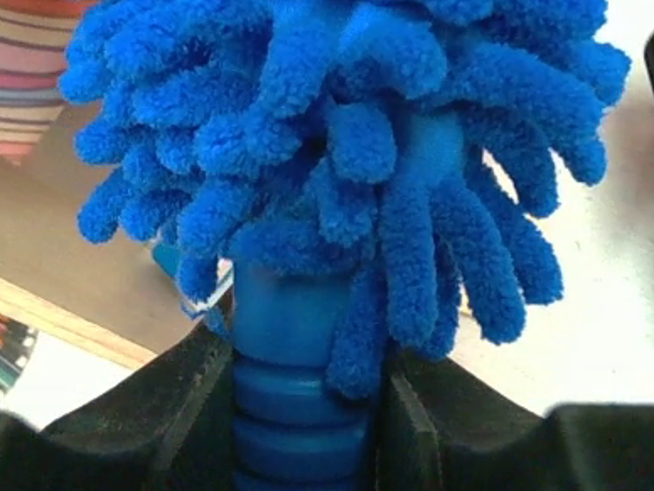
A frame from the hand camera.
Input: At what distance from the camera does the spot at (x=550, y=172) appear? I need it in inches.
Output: 4.1 inches.
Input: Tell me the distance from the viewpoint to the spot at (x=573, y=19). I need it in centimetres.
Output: 9.0 centimetres.
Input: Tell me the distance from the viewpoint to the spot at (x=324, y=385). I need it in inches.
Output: 4.0 inches.
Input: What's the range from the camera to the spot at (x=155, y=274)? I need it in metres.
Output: 0.355 metres.
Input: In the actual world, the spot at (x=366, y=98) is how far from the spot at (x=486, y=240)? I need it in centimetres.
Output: 2.7 centimetres.
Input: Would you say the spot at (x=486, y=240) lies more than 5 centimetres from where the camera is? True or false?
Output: True.
